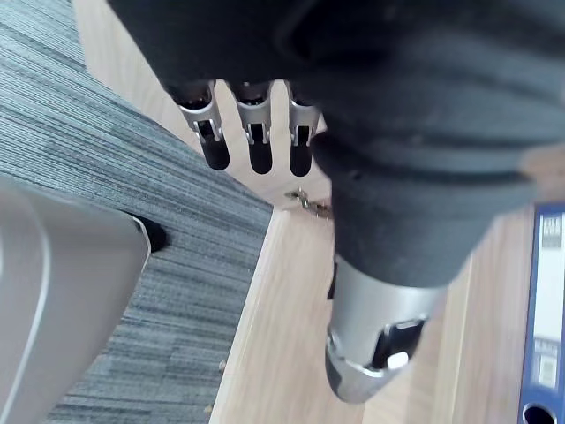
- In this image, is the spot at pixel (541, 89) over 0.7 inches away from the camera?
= yes
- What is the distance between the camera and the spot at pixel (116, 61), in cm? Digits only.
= 37.8
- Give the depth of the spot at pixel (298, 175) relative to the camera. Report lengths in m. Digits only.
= 0.180
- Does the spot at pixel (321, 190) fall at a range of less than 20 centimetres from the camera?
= no
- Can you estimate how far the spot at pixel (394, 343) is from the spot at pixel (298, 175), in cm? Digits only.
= 13.2
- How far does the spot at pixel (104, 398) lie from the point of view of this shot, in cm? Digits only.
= 46.4
